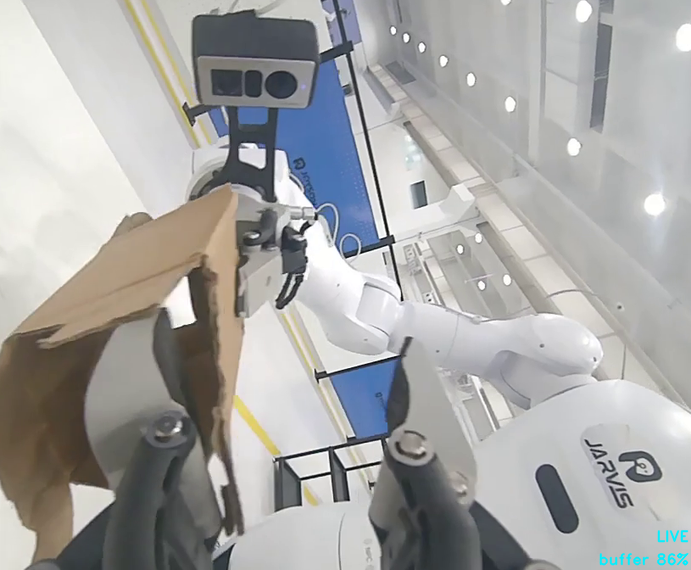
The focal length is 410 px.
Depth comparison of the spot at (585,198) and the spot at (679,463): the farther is the spot at (585,198).
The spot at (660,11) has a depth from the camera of 3.76 m.
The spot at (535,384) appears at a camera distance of 0.58 m.
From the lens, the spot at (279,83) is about 0.23 m away.
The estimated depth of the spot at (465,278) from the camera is 6.36 m.
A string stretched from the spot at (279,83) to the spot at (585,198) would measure 5.71 m.
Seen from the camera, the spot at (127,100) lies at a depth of 2.13 m.
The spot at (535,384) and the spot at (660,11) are 4.63 m apart.
